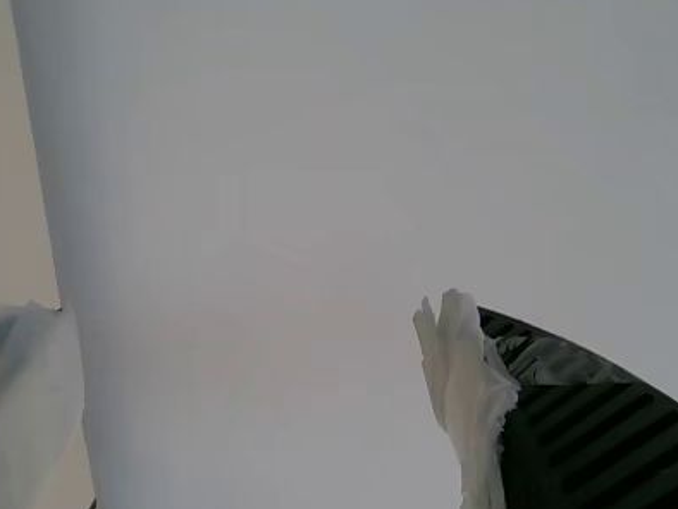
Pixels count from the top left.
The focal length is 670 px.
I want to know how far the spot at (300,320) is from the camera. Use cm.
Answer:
That's 64 centimetres.
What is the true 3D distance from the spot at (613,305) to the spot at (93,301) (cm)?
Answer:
I get 48 centimetres.
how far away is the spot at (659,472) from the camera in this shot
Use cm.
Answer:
8 centimetres.
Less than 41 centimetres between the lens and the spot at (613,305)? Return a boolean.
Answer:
False
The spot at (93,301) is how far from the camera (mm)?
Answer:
Roughly 665 millimetres.
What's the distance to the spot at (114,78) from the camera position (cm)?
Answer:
I'd estimate 54 centimetres.
